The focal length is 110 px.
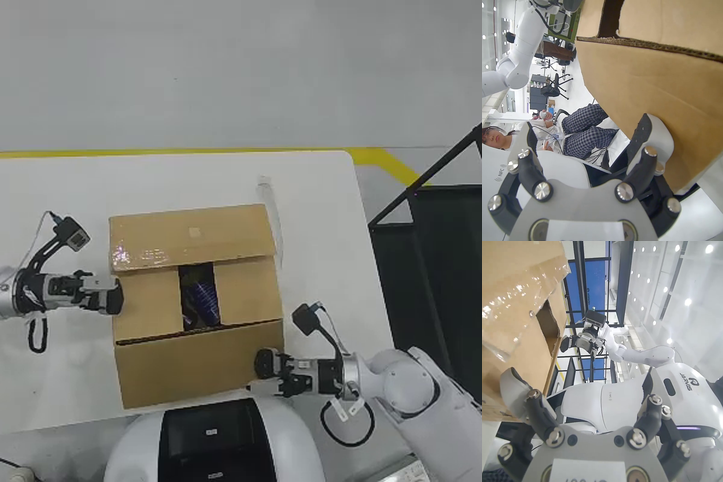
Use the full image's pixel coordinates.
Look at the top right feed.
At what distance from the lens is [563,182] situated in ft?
0.898

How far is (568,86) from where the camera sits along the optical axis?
3068 millimetres

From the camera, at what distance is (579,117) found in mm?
847

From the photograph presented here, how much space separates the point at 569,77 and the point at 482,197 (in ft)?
10.481

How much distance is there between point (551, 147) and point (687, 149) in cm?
89.0

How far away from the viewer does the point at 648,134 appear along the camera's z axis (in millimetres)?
88

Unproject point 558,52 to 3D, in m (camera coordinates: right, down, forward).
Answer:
(-1.159, -1.764, 2.612)

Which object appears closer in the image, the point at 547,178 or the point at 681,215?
the point at 547,178

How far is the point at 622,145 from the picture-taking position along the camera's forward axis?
2.298 feet

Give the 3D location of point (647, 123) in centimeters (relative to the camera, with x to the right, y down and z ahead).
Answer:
(3.7, 0.3, 9.5)

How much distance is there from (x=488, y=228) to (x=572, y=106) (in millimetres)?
2571

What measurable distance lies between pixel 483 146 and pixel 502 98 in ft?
21.394

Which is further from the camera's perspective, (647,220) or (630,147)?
(630,147)

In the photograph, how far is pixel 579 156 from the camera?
84.2 centimetres

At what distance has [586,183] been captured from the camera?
32.3 centimetres

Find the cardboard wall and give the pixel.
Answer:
[662, 80]

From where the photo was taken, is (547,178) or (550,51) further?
(550,51)

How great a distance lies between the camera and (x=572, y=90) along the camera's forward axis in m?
2.656
